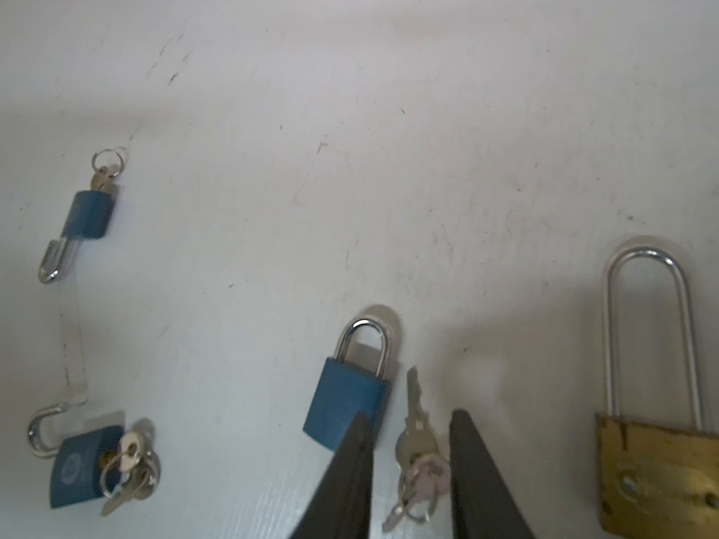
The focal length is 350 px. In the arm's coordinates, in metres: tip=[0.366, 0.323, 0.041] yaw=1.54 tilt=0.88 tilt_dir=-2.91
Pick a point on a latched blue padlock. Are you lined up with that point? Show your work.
Latched blue padlock: at (351, 391)
Where the gripper would land if it went straight down: (432, 418)
Offset right in the picture ≈ -0.026 m
Offset up in the picture ≈ 0.007 m
Picture right, in the arm's axes = (cos(yaw), sin(yaw)) = (cos(1.54), sin(1.54)) = (0.031, 1.000)
Picture up, in the arm's axes = (-sin(yaw), cos(yaw)) = (-1.000, 0.031)
Move = offset right × picture right + offset up × picture up = -0.026 × (0.031, 1.000) + 0.007 × (-1.000, 0.031) = (-0.008, -0.026) m
Target = tip + move = (0.366, 0.323) + (-0.008, -0.026) = (0.358, 0.297) m
Length of the move = √((-0.008)² + (-0.026)²) = 0.027 m
Lined up (within 0.02 m)? 0.027 ≥ 0.02, so no
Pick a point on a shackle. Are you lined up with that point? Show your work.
Shackle: at (649, 251)
Where the gripper would land if it went straight down: (432, 418)
Offset right in the picture ≈ 0.074 m
Offset up in the picture ≈ 0.047 m
Picture right, in the arm's axes = (cos(yaw), sin(yaw)) = (cos(1.54), sin(1.54)) = (0.031, 1.000)
Picture up, in the arm's axes = (-sin(yaw), cos(yaw)) = (-1.000, 0.031)
Move = offset right × picture right + offset up × picture up = 0.074 × (0.031, 1.000) + 0.047 × (-1.000, 0.031) = (-0.045, 0.075) m
Target = tip + move = (0.366, 0.323) + (-0.045, 0.075) = (0.321, 0.398) m
Length of the move = √((-0.045)² + 0.075²) = 0.087 m
Lined up (within 0.02 m)? 0.087 ≥ 0.02, so no
